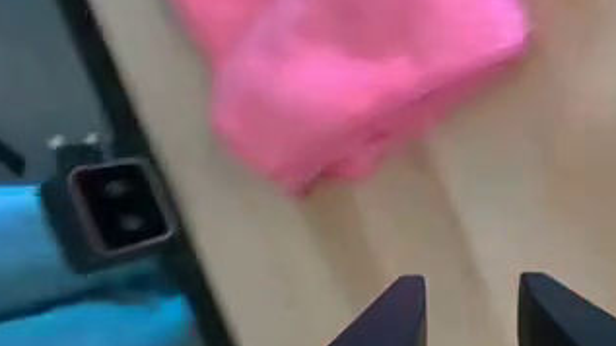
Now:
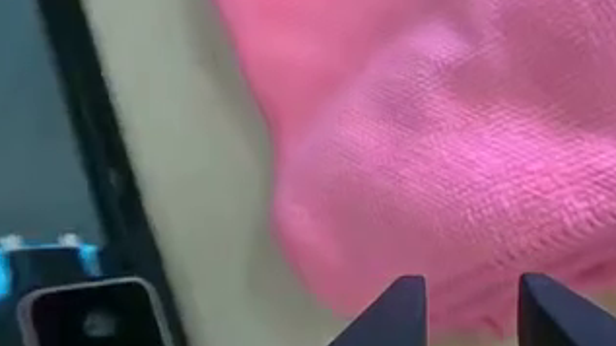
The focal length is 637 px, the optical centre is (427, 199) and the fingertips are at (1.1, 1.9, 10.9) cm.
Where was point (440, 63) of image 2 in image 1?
[293, 18]
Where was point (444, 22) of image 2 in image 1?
out of view
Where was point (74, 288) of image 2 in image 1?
[98, 167]
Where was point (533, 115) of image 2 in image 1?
[339, 50]
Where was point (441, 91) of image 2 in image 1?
[294, 36]
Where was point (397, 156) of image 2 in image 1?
[275, 76]
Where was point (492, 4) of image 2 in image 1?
out of view
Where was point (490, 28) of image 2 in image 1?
out of view
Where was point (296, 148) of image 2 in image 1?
[222, 74]
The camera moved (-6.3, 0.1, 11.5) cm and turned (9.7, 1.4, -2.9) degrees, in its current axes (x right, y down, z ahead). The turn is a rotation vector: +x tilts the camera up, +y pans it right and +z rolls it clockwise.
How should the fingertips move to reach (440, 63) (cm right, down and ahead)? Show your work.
Match in image 1: (293, 18)
Lens distortion: small
Without the rotation = (293, 18) rotated by (-9.7, -1.4, 2.9) degrees = (288, 123)
Shift in x = 288 − 440 = -152 px
Pixels from centre = 288 − 427 = -139 px
Depth = (focal length × move right − pixels from centre × move ahead) / shift = (637 × (-6.3) − (-139) × 11.5) / (-152) = (-4013.1 − (-1598.5)) / (-152) = -2414.6 / (-152) = 15.9 cm
Right of the camera = (x − centre x) × depth / focal length = (440 − 427) × 15.9 / 637 = 0.3 cm
Down from the camera = (y − centre y) × depth / focal length = (63 − 199) × 15.9 / 637 = -3.4 cm
Offset = (right, down, depth) − fingertips = (0.3, -3.4, 15.9) − (1.1, 1.9, 10.9) = (-0.8, -5.3, 5.0) cm
Would closing now pinch that exact spot? no
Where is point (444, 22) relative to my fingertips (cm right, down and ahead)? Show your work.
Match in image 1: out of view, so can't triangulate
Depth by eye ≈ 16.0 cm
Right of the camera = (x − centre x) × depth / focal length = (444 − 427) × 16.0 / 637 = 0.4 cm
Down from the camera = (y − centre y) × depth / focal length = (22 − 199) × 16.0 / 637 = -4.4 cm
Offset = (right, down, depth) − fingertips = (0.4, -4.4, 16.0) − (1.1, 1.9, 10.9) = (-0.7, -6.3, 5.1) cm
Would closing now pinch that exact spot? no
